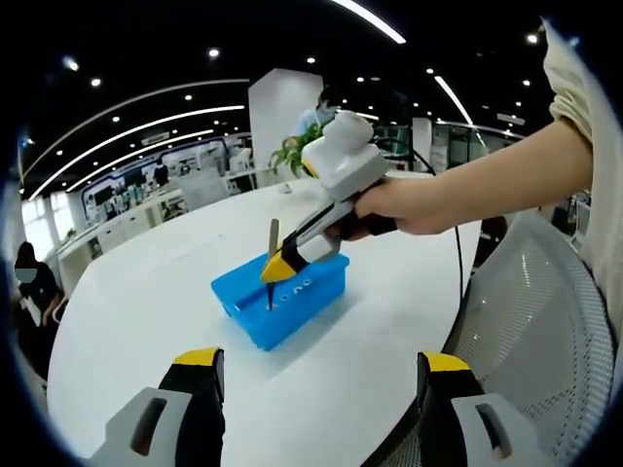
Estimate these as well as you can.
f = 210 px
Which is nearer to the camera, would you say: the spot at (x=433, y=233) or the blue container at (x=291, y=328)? spot at (x=433, y=233)
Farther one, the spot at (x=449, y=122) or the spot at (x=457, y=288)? spot at (x=449, y=122)
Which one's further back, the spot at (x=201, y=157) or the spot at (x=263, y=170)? spot at (x=201, y=157)
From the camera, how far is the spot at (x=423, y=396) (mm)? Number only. 68
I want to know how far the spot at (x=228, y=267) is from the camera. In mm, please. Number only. 397
